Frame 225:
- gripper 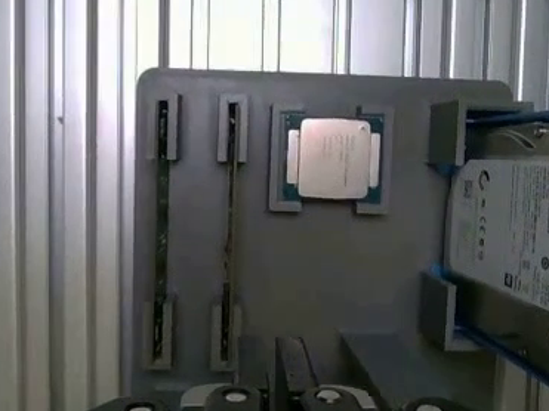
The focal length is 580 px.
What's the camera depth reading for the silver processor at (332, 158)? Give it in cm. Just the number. 31.1
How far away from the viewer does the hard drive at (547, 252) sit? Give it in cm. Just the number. 23.9
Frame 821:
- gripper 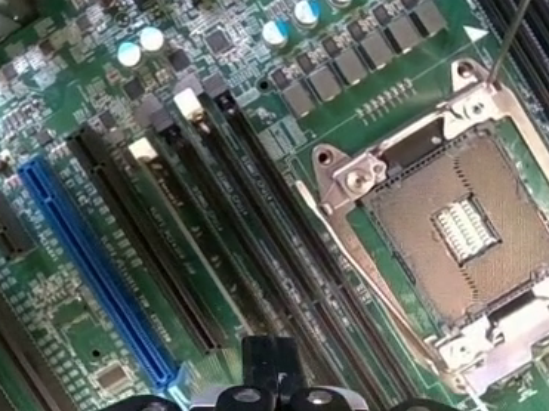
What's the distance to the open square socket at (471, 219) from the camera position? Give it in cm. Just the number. 20.8
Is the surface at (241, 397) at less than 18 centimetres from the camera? yes
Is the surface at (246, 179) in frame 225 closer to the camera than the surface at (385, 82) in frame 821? no
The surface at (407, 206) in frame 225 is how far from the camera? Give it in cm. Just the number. 33.2
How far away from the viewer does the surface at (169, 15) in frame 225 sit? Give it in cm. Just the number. 31.8
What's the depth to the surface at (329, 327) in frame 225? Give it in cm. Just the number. 33.3
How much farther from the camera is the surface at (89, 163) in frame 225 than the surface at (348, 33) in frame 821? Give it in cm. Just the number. 11.9
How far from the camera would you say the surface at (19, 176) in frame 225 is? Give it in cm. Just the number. 31.7
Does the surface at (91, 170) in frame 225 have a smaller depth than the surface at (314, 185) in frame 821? no
